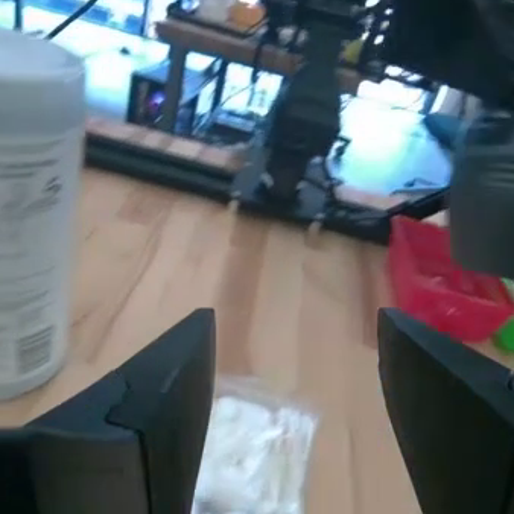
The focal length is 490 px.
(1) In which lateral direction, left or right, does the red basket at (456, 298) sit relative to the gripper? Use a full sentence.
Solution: In the photo, the red basket at (456, 298) is found to the right of the gripper.
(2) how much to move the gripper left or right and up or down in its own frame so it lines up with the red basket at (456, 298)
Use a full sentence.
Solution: The alignment correction needed for the red basket at (456, 298) in the gripper's own frame is 18.2 cm to the right and 15.7 cm down.
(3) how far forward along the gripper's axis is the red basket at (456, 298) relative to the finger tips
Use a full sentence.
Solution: The along-axis distance from the fingertips to the red basket at (456, 298) works out to 33.6 cm.
